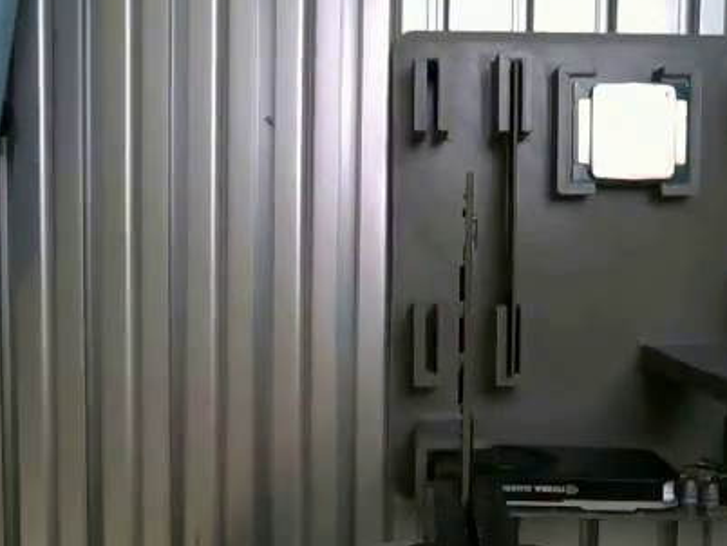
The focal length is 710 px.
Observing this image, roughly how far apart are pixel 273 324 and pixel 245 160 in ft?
0.257

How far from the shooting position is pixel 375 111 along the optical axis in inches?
13.21

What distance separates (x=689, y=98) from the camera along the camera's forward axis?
31.2cm

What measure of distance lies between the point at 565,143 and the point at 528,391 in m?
0.114

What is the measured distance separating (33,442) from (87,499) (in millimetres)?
37

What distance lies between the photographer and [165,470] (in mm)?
340

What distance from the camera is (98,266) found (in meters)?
0.341

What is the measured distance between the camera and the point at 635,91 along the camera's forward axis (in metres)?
0.309

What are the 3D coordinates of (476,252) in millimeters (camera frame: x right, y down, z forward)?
(52, -9, 327)

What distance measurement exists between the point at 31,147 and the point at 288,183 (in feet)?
0.395

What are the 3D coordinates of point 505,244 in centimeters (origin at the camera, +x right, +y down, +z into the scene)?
(6.6, -1.3, 32.6)

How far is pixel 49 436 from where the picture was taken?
0.341m

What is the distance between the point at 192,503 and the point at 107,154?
170 millimetres

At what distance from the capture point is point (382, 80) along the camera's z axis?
1.100 ft

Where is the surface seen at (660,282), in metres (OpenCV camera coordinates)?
(0.139, 0.005, 0.324)

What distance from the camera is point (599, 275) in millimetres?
325

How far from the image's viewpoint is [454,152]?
0.328 metres

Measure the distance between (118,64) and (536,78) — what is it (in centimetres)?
19.4
